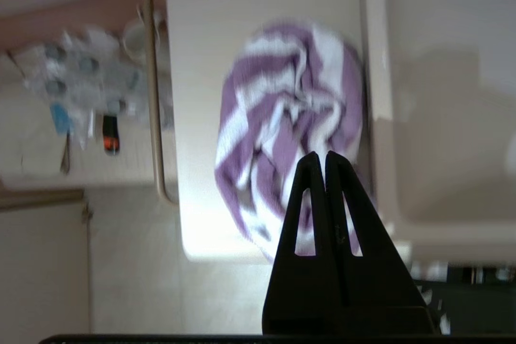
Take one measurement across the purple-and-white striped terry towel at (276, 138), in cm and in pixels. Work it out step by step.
Real size ≈ 12.5 cm
Opposite edges: (219, 133), (358, 147)
Size in pixels = √((358 − 219)² + (147 − 133)²) = 140 px
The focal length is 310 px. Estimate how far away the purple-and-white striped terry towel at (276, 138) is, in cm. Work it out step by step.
Depth = focal length × real size ÷ size in pixels = 310 × 12.5 ÷ 140 = 27.7 cm
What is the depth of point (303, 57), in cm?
27.4
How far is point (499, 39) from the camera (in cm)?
32.0
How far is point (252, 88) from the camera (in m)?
0.276
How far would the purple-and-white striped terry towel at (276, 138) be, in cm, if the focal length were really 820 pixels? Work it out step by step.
Depth = focal length × real size ÷ size in pixels = 820 × 12.5 ÷ 140 = 73.2 cm
